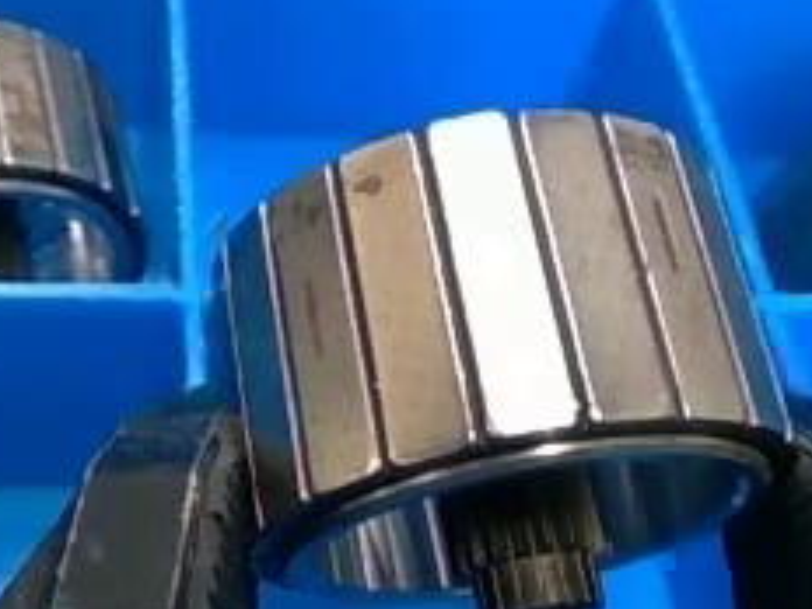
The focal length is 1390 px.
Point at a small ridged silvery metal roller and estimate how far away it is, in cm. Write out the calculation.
Pixel: (491, 344)
Edges: (249, 428), (755, 319)
Size in pixels = sqrt((755 - 249)^2 + (428 - 319)^2) = 518 px
True size: about 3.2 cm
Depth = focal length * true size / size in pixels = 1390 * 3.2 / 518 = 8.6 cm
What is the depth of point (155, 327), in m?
0.120
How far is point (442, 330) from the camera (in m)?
0.081
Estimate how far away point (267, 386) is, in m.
0.086
